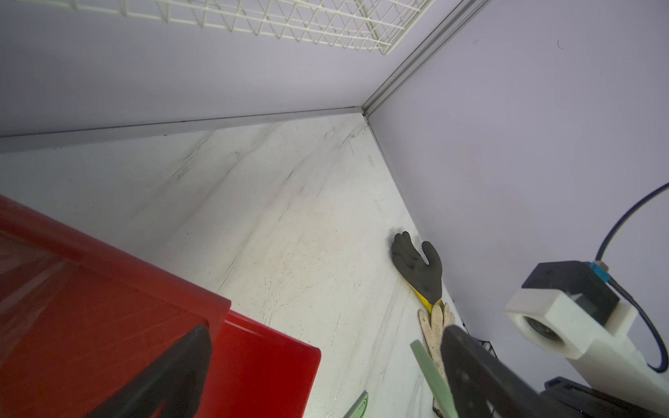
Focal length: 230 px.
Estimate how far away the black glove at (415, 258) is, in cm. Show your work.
Physical size ≈ 17.8 cm
Edges: (395, 235), (441, 288)
Size in the image = √((441 − 395)² + (288 − 235)²) = 70 px
Distance from the camera = focal length × physical size ÷ size in the image = 230 × 17.8 ÷ 70 = 58.5 cm
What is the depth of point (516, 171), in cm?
50.5
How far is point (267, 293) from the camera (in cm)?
38.4
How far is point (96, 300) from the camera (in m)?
0.122
